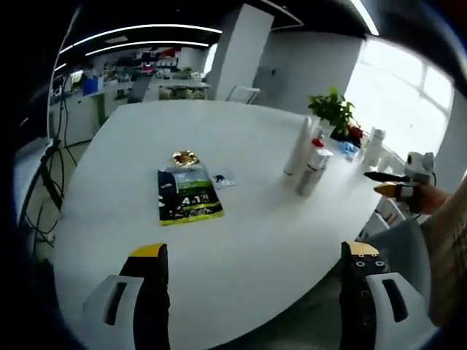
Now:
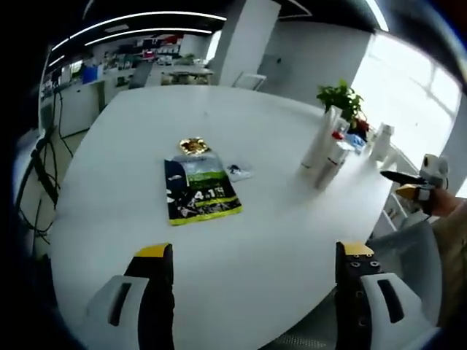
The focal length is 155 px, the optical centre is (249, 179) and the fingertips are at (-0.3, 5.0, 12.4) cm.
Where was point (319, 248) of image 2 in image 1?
[301, 249]
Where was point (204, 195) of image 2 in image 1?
[191, 200]
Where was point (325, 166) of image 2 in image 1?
[305, 173]
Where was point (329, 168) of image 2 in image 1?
[309, 174]
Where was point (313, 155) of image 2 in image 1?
[293, 163]
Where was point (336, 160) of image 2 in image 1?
[316, 166]
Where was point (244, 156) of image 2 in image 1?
[229, 166]
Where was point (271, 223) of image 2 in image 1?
[250, 225]
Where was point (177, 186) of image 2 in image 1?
[167, 193]
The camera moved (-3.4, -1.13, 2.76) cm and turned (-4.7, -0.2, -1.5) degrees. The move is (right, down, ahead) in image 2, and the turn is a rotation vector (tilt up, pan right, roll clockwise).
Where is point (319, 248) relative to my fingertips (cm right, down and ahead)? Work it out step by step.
Same point in image 1: (301, 249)
Lens distortion: too large to triangulate
Depth by eye: about 22.9 cm
Right of the camera: about 12.2 cm
Down from the camera: about 11.9 cm
From the fingertips = (right, down, depth) - fingertips = (12.2, 11.9, 22.9) - (-0.3, 5.0, 12.4) = (12.5, 6.9, 10.5) cm
Between the fingers? no
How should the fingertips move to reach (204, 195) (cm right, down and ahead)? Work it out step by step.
Same point in image 1: (191, 200)
Lens distortion: too large to triangulate
Depth by eye: about 24.8 cm
Right of the camera: about -7.4 cm
Down from the camera: about 2.6 cm
From the fingertips = (right, down, depth) - fingertips = (-7.4, 2.6, 24.8) - (-0.3, 5.0, 12.4) = (-7.1, -2.4, 12.4) cm
Between the fingers? no
